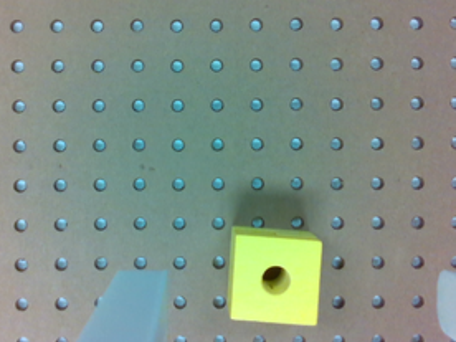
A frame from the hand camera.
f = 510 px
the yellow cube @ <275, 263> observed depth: 29.4 centimetres
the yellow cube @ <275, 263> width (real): 5.1 centimetres
